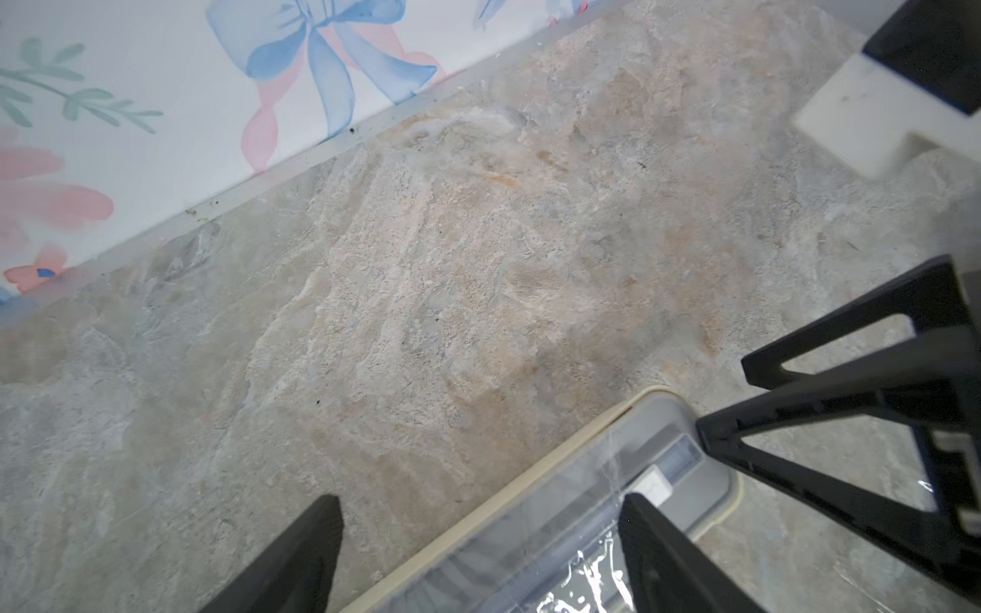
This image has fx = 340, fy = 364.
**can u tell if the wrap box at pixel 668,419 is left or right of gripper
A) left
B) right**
B

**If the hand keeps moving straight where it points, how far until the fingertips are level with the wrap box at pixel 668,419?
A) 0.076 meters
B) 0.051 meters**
B

